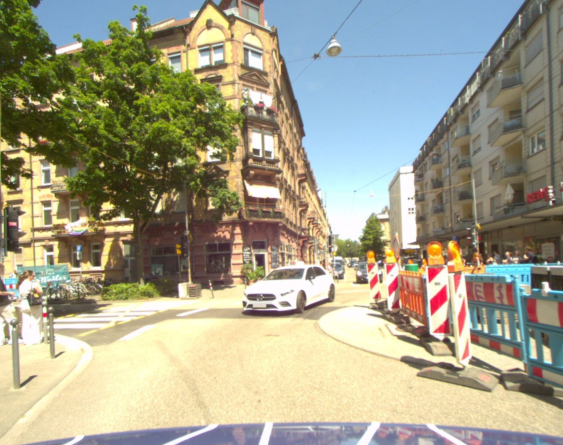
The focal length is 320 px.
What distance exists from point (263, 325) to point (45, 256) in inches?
1018

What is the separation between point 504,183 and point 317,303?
67.9ft

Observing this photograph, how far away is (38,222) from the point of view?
986 inches

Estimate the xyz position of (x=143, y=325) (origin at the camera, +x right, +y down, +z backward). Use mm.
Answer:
(-4017, 2991, -8689)

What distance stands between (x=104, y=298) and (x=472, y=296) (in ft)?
54.9

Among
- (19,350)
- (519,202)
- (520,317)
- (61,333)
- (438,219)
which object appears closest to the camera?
(520,317)

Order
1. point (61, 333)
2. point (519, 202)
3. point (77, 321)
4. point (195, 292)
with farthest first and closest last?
point (519, 202)
point (195, 292)
point (77, 321)
point (61, 333)

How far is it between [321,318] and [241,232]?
13992mm

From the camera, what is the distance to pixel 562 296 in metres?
5.90

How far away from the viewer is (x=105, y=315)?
10936mm

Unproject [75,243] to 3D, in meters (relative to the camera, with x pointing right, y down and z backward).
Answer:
(-16.56, 1.72, -24.63)

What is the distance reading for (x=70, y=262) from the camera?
24377 millimetres

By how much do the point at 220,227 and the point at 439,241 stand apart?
101 ft

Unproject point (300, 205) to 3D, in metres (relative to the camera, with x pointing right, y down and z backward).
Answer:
(1.91, -1.67, -35.20)

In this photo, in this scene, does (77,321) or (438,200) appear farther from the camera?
(438,200)

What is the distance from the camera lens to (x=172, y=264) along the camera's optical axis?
22617 mm

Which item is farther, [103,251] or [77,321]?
[103,251]

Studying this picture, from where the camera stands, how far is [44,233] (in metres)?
25.1

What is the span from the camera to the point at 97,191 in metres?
15.8

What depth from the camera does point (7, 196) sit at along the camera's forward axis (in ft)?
86.4

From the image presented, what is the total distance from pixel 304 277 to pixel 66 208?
23.3 m

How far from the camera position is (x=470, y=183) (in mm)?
30505

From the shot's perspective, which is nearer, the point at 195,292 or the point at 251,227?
the point at 195,292
